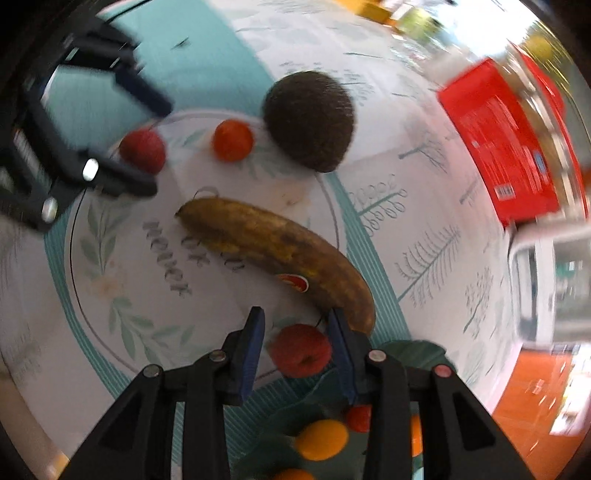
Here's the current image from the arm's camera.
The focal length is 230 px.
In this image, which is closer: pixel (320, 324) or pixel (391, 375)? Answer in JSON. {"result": "pixel (391, 375)"}
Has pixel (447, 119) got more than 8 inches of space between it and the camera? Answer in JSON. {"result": true}
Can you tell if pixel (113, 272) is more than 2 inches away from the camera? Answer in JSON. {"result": true}
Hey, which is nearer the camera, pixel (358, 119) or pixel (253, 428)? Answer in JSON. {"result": "pixel (253, 428)"}
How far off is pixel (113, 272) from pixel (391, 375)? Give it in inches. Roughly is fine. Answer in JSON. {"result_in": 6}
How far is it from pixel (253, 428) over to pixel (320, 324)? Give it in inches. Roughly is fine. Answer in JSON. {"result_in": 4}
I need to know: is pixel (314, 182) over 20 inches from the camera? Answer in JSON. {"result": false}
